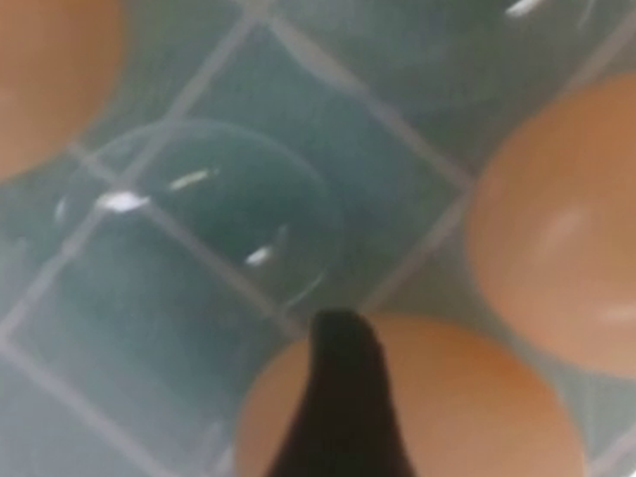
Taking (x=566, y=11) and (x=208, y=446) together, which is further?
(x=208, y=446)

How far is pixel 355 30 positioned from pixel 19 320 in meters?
0.082

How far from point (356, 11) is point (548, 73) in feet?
0.106

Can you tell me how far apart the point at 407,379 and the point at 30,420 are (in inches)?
3.25

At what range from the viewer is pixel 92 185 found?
18.3cm

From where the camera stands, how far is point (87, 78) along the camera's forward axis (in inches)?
5.95

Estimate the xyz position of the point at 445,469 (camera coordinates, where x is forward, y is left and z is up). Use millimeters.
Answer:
(152, -18, -32)

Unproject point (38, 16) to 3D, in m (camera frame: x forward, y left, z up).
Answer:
(0.144, 0.039, 0.032)

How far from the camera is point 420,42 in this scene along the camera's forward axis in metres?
0.172

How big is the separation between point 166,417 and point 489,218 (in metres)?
0.077

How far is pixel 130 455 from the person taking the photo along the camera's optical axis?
199 mm

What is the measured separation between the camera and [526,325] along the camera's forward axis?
0.501 feet

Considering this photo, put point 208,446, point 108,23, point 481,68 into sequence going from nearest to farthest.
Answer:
point 108,23, point 481,68, point 208,446

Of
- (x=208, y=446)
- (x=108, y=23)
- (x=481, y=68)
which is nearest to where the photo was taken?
(x=108, y=23)

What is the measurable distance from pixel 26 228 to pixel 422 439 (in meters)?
0.082

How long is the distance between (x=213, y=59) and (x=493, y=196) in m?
0.054

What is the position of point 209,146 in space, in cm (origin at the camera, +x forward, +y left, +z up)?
(18.0, 1.9, 1.6)

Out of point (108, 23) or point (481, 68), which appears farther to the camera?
point (481, 68)

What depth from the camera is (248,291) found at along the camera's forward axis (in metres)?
0.186

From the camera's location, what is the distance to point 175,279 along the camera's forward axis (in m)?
0.187

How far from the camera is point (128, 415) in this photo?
0.196 metres

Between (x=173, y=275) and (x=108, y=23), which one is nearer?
(x=108, y=23)

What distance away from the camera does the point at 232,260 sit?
0.185 metres
